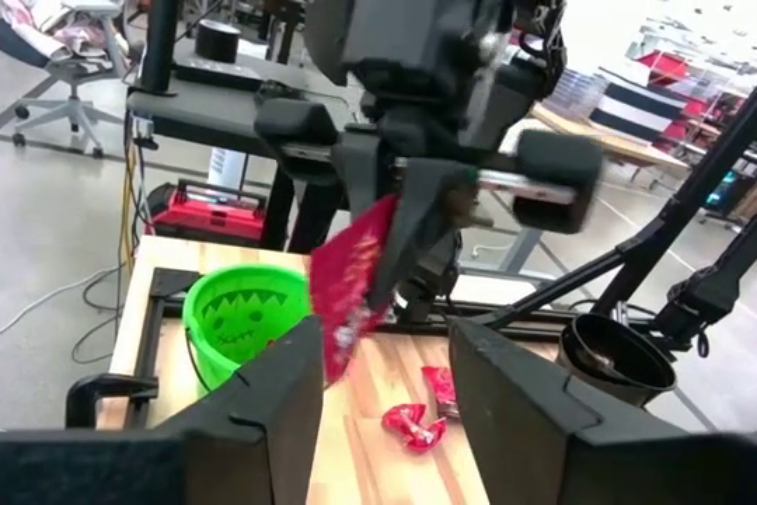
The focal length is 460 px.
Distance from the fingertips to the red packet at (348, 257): 10.3 centimetres.
